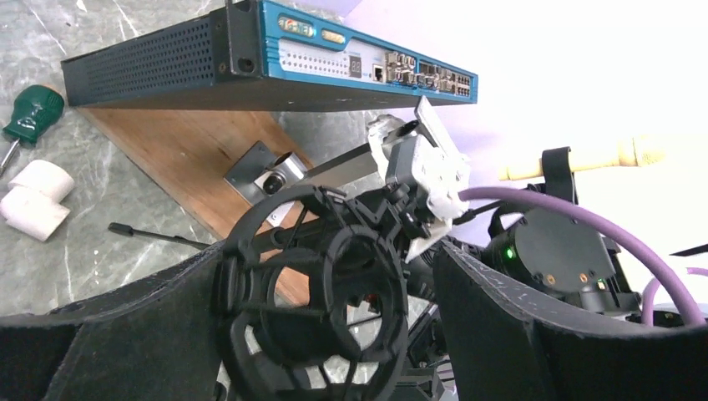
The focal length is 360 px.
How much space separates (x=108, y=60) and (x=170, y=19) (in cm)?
27.3

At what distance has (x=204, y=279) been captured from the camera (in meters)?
0.108

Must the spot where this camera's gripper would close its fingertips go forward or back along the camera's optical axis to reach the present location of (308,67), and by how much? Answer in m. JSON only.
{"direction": "forward", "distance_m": 0.089}

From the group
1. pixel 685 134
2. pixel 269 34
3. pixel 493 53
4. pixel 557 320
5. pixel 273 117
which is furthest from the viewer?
pixel 493 53

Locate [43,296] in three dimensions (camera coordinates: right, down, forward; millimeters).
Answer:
(-271, 82, 312)

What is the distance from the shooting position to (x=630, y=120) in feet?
2.241

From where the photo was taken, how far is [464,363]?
106 mm

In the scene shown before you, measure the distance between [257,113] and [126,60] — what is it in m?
0.282

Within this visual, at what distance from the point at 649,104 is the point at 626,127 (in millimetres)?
50

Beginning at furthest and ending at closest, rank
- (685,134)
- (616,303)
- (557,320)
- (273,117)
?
(685,134) > (273,117) > (616,303) > (557,320)

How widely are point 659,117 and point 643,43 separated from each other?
0.453ft

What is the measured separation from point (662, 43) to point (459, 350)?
0.802 m

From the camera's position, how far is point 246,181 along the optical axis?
1.626ft

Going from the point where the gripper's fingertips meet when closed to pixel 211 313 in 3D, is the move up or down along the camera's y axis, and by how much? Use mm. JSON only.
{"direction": "down", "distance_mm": 18}

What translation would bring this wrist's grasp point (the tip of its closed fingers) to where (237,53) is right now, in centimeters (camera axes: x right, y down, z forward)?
(-5.6, -9.8, 4.3)

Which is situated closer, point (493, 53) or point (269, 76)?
point (269, 76)

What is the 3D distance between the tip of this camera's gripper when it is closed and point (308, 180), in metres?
0.333

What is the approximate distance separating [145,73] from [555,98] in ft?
2.468

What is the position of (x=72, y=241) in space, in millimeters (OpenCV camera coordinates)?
(-269, 37, 341)

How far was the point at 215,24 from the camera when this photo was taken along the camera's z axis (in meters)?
0.210

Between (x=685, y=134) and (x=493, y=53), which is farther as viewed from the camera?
(x=493, y=53)

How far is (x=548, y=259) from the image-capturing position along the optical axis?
0.744 ft

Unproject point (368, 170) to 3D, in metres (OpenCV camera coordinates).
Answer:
(0.019, -0.039, 0.432)

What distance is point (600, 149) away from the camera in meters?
0.538

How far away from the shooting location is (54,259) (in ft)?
1.073

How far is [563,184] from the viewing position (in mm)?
569
